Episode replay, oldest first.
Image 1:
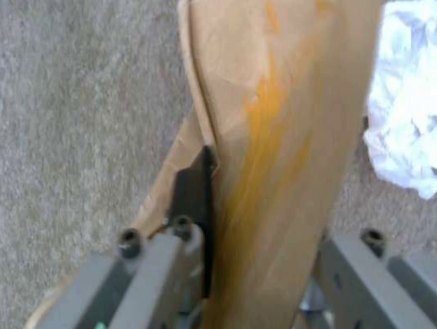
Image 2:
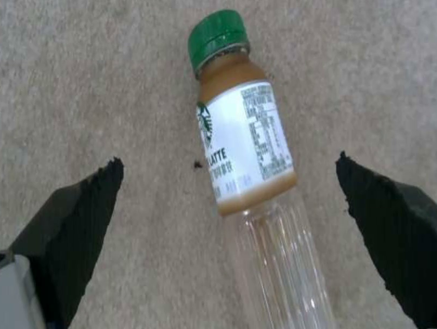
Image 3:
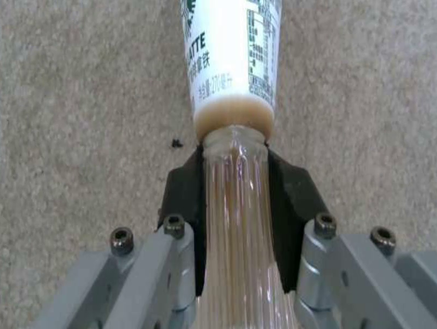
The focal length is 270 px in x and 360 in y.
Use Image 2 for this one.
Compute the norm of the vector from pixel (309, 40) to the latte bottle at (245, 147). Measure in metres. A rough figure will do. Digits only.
0.11

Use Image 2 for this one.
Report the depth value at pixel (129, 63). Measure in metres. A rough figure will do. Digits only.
0.21

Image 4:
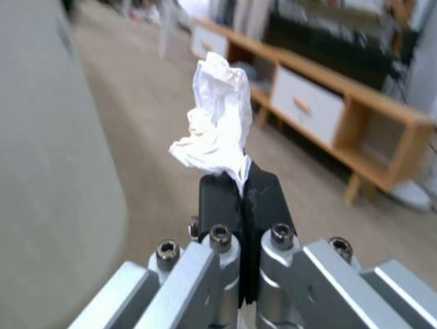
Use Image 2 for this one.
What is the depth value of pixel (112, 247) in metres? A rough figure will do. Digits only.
0.20

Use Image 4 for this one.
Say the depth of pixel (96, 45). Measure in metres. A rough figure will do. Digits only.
2.46

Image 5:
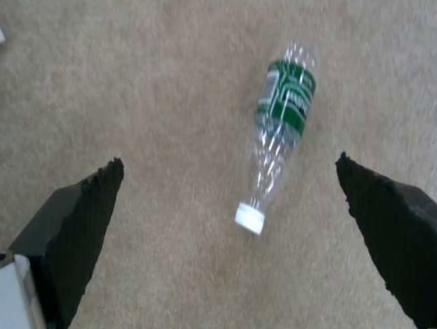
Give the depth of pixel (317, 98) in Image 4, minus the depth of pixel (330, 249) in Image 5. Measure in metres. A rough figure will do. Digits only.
1.15

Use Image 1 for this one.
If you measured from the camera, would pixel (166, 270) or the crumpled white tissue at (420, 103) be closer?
pixel (166, 270)

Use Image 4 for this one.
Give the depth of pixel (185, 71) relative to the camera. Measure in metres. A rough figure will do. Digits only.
2.52

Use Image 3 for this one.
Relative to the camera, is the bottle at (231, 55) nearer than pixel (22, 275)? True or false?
true

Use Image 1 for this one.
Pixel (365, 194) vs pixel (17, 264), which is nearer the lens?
pixel (365, 194)

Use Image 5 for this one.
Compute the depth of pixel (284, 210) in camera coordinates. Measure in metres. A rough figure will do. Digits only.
0.33

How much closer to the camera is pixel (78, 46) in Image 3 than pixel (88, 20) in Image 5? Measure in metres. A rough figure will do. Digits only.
0.23

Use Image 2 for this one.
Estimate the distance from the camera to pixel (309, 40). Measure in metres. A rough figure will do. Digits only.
0.22

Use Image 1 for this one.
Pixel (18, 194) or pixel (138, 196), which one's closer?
pixel (138, 196)

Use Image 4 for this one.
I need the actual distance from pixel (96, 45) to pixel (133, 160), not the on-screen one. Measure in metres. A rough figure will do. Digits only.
1.73

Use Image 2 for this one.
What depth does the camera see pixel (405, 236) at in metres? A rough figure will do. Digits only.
0.09

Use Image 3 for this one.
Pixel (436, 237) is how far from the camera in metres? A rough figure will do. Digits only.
0.17

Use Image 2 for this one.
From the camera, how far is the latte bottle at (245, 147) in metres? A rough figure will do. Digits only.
0.16

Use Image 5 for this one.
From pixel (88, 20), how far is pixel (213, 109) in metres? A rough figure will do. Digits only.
0.22

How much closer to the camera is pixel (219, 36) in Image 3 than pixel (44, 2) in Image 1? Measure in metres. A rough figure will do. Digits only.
0.12

